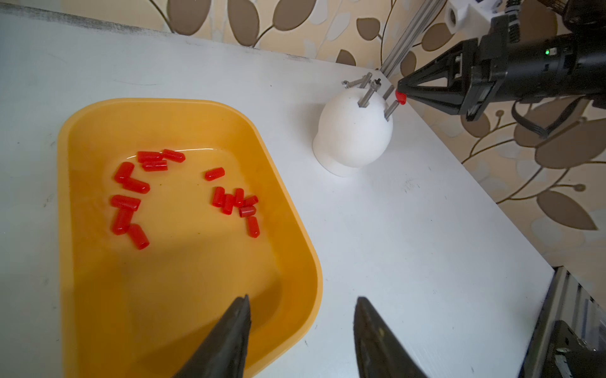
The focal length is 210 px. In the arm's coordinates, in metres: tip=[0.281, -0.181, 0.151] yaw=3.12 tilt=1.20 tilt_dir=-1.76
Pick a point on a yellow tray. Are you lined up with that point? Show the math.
Yellow tray: at (144, 302)
Spot straight below the gripper: (242, 342)
Error right in the picture ≈ -0.088 m
Error up in the picture ≈ 0.023 m
Picture right, in the arm's axes = (cos(yaw), sin(yaw)) = (cos(3.12), sin(3.12)) = (-1.000, 0.022)
Picture up, in the arm's axes = (-sin(yaw), cos(yaw)) = (-0.022, -1.000)
Move = error right × picture right + error up × picture up = -0.088 × (-1.000, 0.022) + 0.023 × (-0.022, -1.000) = (0.087, -0.025) m
New position = tip + move = (0.281, -0.181) + (0.087, -0.025) = (0.368, -0.206) m
Distance to move = √(0.087² + (-0.025)²) = 0.091 m
Lined up (within 0.02 m)? 0.091 ≥ 0.02, so no
